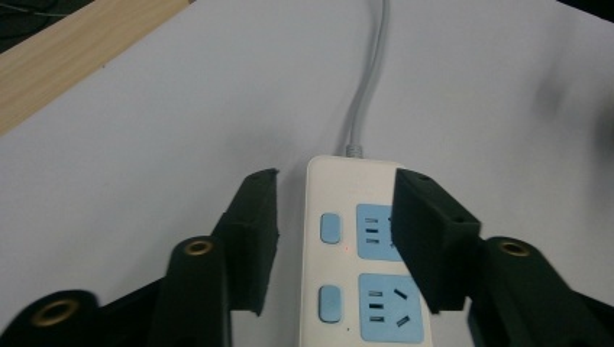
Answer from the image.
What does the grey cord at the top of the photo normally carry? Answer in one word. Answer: Electricity
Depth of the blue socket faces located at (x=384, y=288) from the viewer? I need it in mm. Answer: 175 mm.
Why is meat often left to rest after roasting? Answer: Resting lets the juices settle back through the meat, so less runs out when it is cut.
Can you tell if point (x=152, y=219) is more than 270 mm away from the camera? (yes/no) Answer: No.
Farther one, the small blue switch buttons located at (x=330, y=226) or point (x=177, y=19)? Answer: Point (x=177, y=19).
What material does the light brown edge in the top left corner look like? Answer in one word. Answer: Wood
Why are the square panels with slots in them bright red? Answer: They aren't red; the square panels with slots are light blue.
